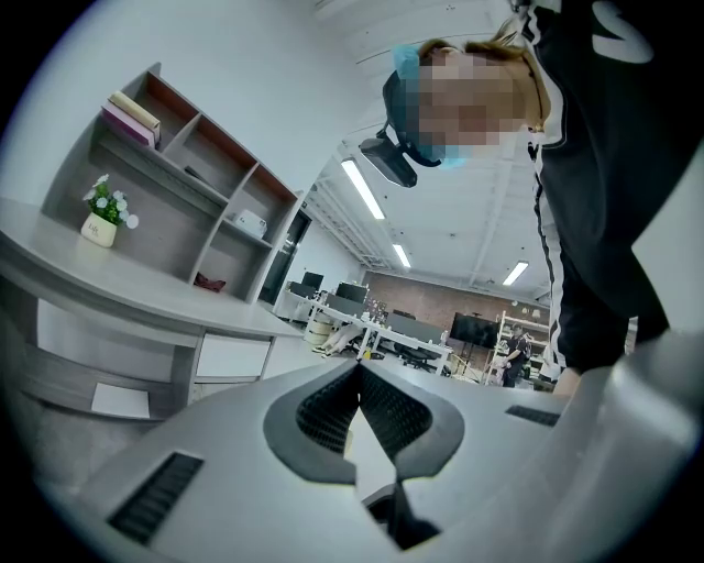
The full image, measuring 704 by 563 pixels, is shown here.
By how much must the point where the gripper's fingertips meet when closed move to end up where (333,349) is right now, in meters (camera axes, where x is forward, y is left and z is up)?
(2.695, 0.383, -1.180)

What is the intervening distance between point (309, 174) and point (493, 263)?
162.71 inches

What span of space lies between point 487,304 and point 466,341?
1.220 meters

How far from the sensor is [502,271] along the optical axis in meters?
3.260

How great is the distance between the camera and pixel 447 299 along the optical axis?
14.192 feet

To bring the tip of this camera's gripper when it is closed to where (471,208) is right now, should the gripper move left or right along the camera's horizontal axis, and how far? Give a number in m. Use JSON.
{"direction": "right", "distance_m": 1.793}

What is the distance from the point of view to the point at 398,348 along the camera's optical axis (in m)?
2.976

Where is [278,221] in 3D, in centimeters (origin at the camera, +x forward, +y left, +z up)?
(76.5, 38.2, 29.3)

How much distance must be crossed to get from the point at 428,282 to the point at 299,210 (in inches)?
157.86

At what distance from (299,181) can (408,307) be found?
14.817ft

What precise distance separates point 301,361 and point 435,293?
13.059 feet

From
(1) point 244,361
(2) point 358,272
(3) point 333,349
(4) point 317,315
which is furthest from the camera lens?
(2) point 358,272

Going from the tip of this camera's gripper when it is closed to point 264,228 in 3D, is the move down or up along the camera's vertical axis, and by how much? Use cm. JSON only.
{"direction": "up", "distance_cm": 28.7}

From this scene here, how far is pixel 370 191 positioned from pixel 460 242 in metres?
2.211

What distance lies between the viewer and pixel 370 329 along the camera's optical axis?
2578 millimetres

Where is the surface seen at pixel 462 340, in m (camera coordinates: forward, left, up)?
(3.701, -2.767, -1.562)

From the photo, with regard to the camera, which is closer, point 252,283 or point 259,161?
point 259,161

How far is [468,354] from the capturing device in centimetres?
357.7

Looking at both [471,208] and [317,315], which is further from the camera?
[317,315]

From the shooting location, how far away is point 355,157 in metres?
2.093

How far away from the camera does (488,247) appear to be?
9.116 ft

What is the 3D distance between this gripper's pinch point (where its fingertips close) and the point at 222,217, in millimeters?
688

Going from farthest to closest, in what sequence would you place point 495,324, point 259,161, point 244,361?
point 495,324 > point 259,161 > point 244,361

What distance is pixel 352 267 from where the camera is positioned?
17.435ft

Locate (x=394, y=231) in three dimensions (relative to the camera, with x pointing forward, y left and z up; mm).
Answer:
(3640, -895, 1104)

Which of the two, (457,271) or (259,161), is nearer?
(259,161)

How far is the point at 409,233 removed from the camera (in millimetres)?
3497
